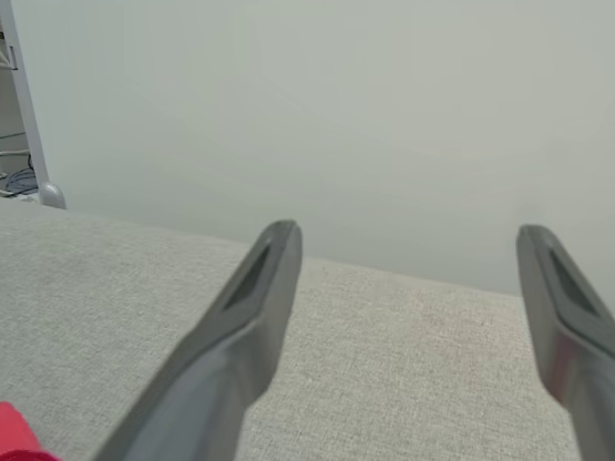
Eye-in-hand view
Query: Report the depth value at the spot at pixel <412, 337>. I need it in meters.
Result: Maybe 0.385 m.
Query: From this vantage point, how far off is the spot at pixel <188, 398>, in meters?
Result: Estimated at 0.075 m.
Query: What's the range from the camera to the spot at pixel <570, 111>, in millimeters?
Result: Close to 531 mm.
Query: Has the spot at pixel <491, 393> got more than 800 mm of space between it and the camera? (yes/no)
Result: no
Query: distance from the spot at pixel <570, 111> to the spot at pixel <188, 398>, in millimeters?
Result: Approximately 559 mm.
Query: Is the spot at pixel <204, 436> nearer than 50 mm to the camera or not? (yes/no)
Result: no
